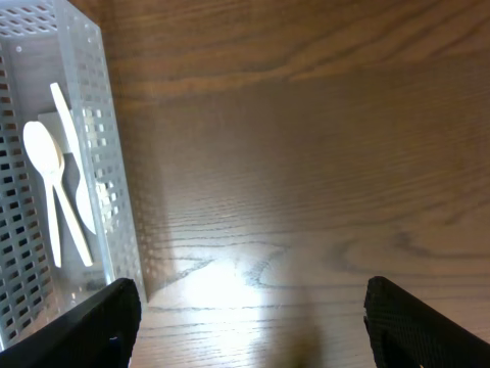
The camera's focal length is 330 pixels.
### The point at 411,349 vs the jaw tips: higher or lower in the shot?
In the shot, the point at 411,349 appears lower than the jaw tips.

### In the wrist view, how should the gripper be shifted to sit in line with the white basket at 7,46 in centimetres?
In its own frame, the gripper should go toward the white basket at 7,46 by 25.2 cm left and 5.8 cm up.

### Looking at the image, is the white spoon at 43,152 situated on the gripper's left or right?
Relative to my fingers, the white spoon at 43,152 is on my left.

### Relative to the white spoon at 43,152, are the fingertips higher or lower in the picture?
The fingertips are lower in the picture.

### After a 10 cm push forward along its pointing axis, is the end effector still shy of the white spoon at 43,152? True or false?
true

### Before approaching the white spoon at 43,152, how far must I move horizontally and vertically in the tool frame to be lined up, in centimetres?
The alignment correction needed for the white spoon at 43,152 in the gripper's own frame is 21.3 cm left and 4.3 cm down.

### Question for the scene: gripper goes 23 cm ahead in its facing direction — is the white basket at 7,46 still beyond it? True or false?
true

